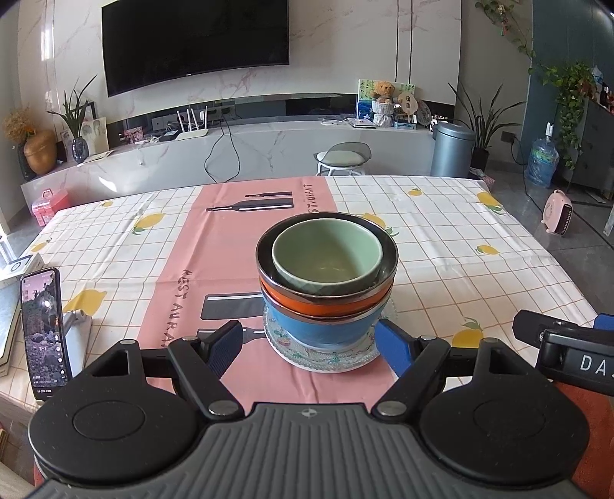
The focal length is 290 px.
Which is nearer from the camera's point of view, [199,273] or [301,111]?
[199,273]

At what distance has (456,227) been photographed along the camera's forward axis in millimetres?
492

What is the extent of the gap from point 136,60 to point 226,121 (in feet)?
2.43

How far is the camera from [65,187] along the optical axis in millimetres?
1429

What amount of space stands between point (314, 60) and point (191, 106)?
80.2 centimetres

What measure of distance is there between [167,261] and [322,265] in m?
0.27

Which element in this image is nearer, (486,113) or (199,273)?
(199,273)

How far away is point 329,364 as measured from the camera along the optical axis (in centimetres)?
26.1

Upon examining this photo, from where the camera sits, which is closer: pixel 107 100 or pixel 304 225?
pixel 304 225

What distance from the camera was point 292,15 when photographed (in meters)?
1.24

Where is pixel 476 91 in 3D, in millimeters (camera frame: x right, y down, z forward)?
(1231, -1209, 1573)

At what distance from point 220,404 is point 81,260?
536mm

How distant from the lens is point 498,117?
1.54 meters

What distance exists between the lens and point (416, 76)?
1521 mm

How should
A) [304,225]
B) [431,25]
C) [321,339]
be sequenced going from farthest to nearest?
[431,25], [304,225], [321,339]

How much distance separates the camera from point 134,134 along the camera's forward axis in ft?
5.05

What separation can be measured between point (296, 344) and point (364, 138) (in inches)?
59.72

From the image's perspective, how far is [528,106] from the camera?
160.7 centimetres

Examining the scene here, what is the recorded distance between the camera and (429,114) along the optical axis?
1646 millimetres

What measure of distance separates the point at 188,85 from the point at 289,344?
1.78m

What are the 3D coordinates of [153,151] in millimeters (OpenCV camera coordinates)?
(-904, -617, 1431)

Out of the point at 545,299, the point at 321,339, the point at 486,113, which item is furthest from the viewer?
the point at 486,113

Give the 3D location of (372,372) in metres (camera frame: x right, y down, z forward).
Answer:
(0.066, 0.118, 0.271)
